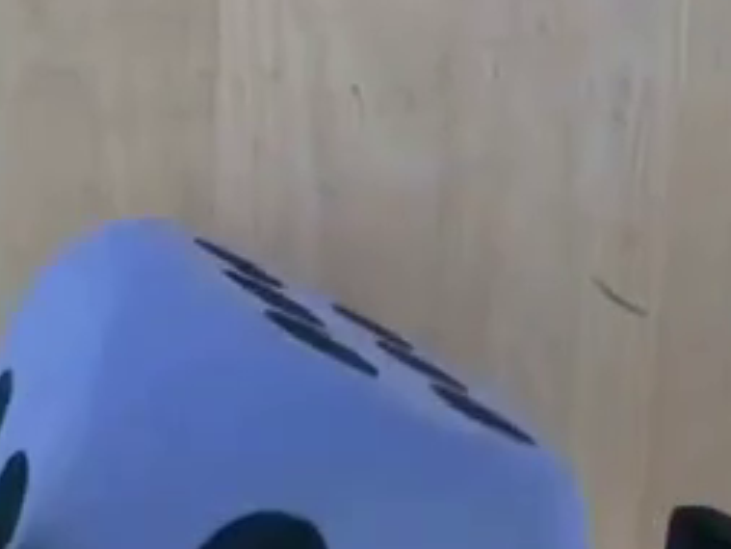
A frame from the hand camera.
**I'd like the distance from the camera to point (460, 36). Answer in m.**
The camera is separated from point (460, 36) by 0.195 m.

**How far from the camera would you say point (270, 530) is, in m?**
Point (270, 530) sits 0.107 m from the camera.

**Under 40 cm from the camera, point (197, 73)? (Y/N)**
Y

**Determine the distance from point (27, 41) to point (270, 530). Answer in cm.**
The real-world distance between point (27, 41) and point (270, 530) is approximately 12.6 cm.

